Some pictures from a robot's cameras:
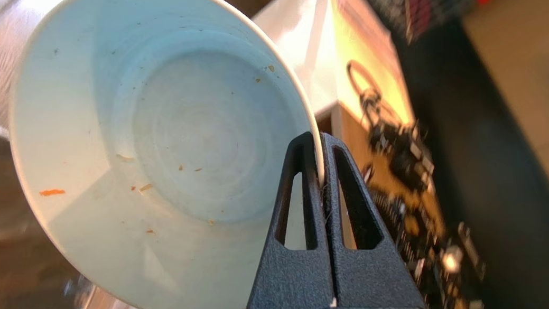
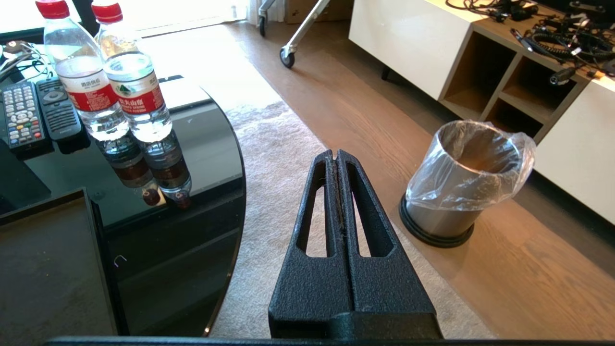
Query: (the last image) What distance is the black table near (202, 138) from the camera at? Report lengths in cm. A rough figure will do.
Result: 52
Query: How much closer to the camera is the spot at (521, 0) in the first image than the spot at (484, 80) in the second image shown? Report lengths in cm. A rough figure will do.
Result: 33
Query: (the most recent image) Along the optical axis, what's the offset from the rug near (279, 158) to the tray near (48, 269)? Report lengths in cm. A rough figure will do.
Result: -76
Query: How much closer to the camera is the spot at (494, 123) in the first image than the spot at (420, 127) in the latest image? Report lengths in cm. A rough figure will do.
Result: 49
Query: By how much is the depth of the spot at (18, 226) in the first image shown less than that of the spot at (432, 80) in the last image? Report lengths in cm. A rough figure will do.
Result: 90
